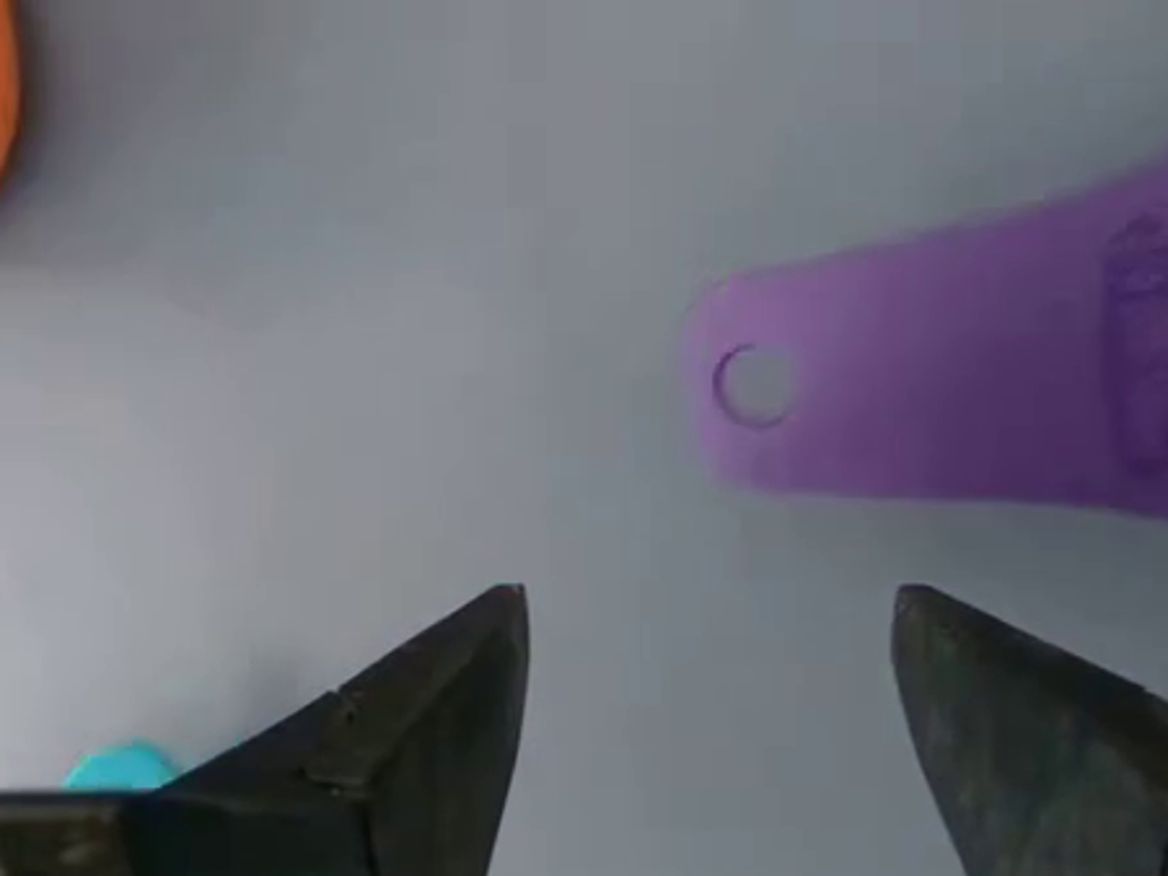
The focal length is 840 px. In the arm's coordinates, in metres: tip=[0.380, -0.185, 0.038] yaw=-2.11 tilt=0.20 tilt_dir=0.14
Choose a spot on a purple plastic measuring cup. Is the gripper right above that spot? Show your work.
Purple plastic measuring cup: pixel (1148, 366)
Where the gripper would land: (722, 549)
Error right in the picture ≈ 0.063 m
Error up in the picture ≈ 0.031 m
Picture right, in the arm's axes = (cos(yaw), sin(yaw)) = (cos(-2.11), sin(-2.11)) = (-0.513, -0.858)
Picture up, in the arm's axes = (-sin(yaw), cos(yaw)) = (0.858, -0.513)
Move = error right × picture right + error up × picture up = 0.063 × (-0.513, -0.858) + 0.031 × (0.858, -0.513) = (-0.006, -0.070) m
Target = tip + move = (0.380, -0.185) + (-0.006, -0.070) = (0.374, -0.255) m
Distance to move = √((-0.006)² + (-0.070)²) = 0.070 m
Lined up (within 0.02 m)? 0.070 ≥ 0.02, so no
